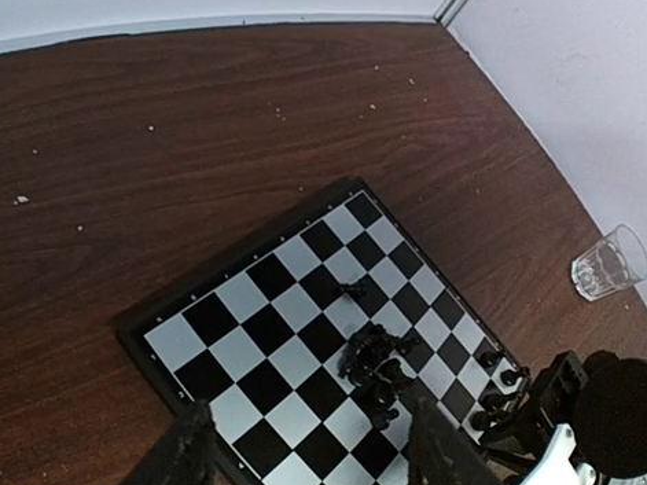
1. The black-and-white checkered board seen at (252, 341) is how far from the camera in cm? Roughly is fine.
33cm
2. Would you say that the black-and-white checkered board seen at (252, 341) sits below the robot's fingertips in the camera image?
no
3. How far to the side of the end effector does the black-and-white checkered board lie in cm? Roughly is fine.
left 5cm
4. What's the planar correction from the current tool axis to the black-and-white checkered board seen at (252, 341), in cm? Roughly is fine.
left 5cm and down 15cm
